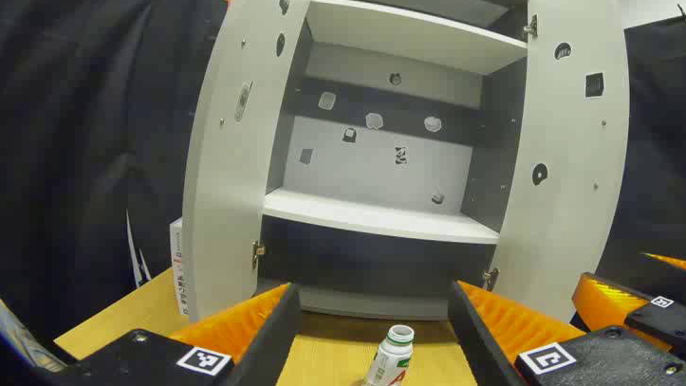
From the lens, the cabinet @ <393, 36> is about 59.6 centimetres away.
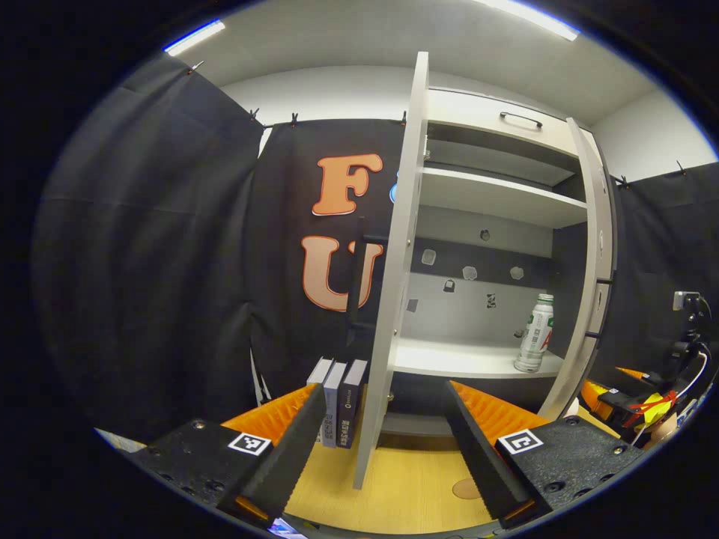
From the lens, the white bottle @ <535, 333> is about 38.4 centimetres away.
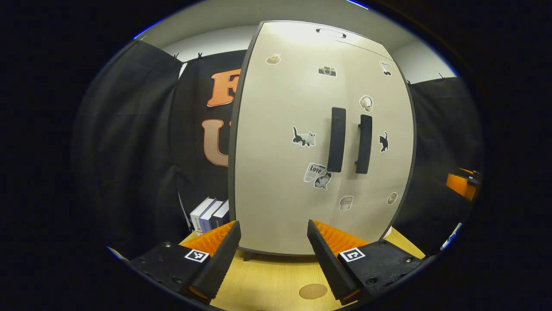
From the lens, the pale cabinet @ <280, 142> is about 30.1 centimetres away.
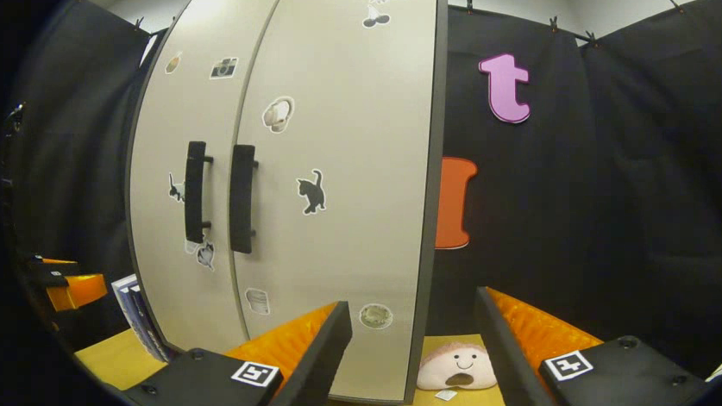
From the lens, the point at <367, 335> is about 35.5 centimetres away.
